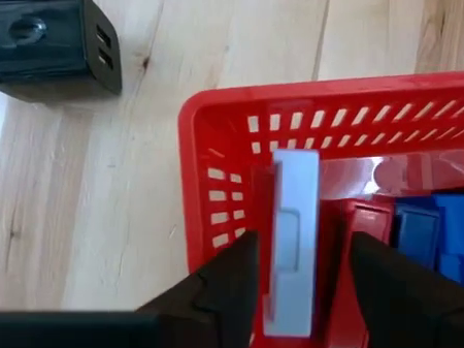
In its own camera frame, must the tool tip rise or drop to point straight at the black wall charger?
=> Go up.
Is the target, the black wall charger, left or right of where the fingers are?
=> Easy: left.
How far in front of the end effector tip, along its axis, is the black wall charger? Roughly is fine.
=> 27 millimeters from the fingertips.
